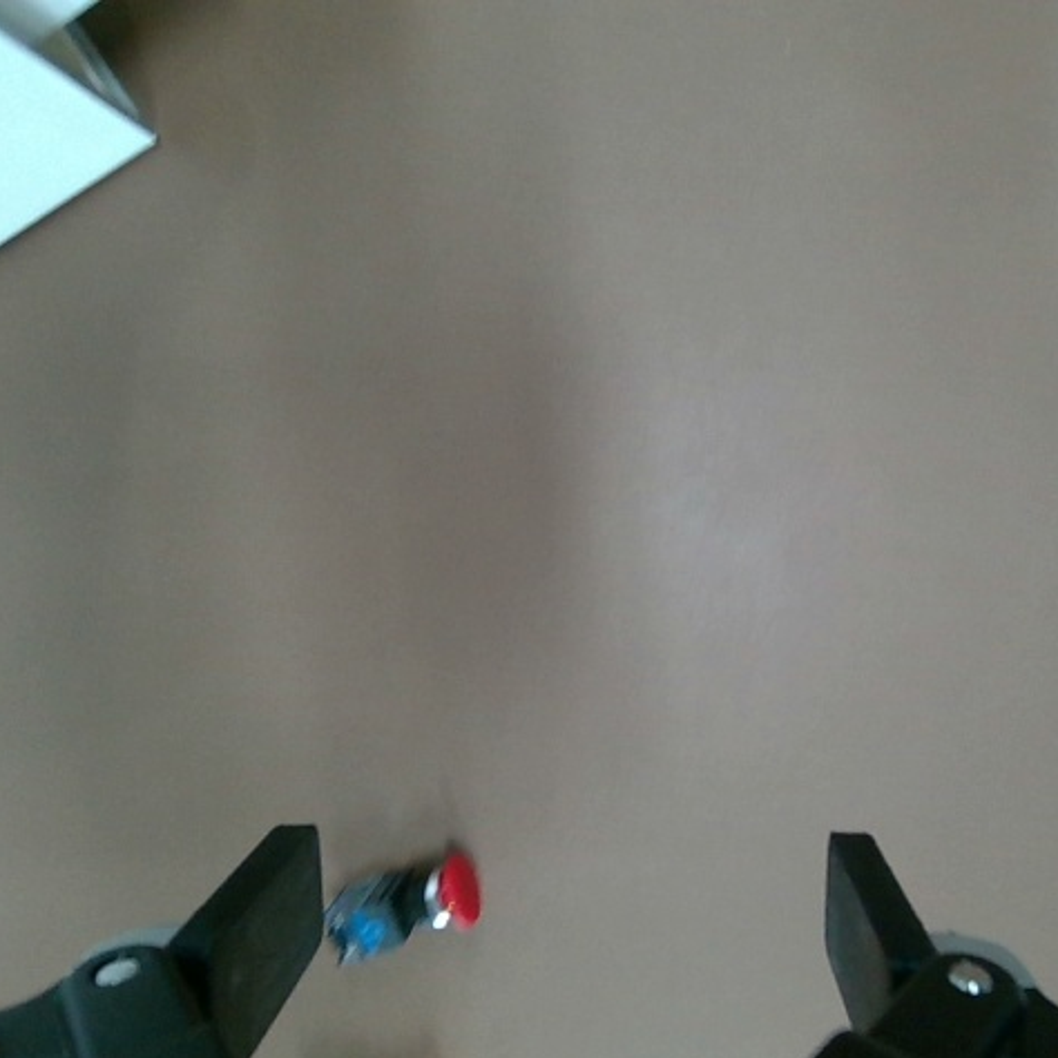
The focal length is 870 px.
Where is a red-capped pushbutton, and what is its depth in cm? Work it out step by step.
Position in the image: (422, 900)
Endpoints: (391, 869), (411, 933)
Span in the image = √((411 - 391)² + (933 - 869)²) = 67 px
True span ≈ 3.6 cm
Distance = focal length × true span / span in the image = 870 × 3.6 / 67 = 46.7 cm
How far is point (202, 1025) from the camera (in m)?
0.099
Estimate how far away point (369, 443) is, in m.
0.464
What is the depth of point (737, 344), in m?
0.462
